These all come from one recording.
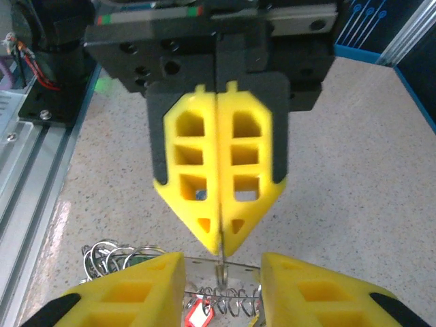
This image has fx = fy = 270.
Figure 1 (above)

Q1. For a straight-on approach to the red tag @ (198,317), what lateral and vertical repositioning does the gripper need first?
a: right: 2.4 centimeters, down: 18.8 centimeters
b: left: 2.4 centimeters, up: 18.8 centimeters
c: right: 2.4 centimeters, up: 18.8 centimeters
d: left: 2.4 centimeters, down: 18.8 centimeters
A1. d

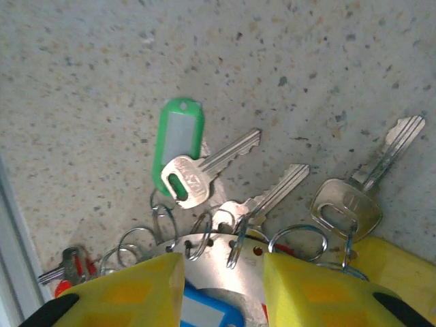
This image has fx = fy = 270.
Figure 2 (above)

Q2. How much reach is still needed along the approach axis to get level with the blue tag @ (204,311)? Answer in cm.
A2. 2.1 centimeters.

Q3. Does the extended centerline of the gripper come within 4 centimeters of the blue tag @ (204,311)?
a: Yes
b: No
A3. b

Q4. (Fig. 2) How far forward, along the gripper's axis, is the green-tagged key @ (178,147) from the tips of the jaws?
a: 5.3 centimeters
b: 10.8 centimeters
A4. a

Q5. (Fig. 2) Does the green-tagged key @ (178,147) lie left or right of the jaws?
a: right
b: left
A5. b

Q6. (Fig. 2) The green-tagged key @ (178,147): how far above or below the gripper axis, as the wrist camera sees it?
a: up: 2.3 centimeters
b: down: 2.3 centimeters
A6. a

